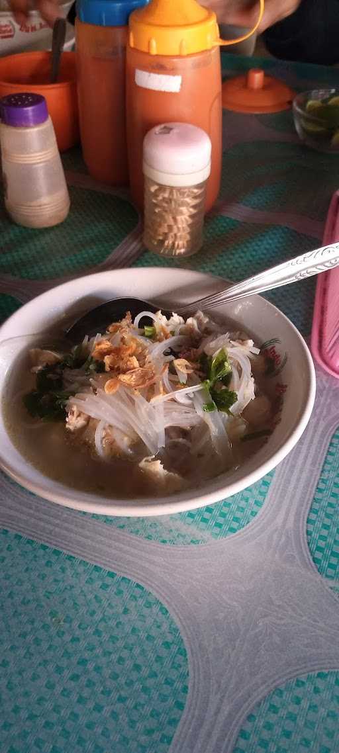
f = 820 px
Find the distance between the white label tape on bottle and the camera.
582 millimeters

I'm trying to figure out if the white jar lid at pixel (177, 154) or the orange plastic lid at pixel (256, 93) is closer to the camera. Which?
the white jar lid

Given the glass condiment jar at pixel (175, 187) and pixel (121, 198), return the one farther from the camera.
pixel (121, 198)

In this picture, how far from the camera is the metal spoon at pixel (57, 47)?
709 millimeters

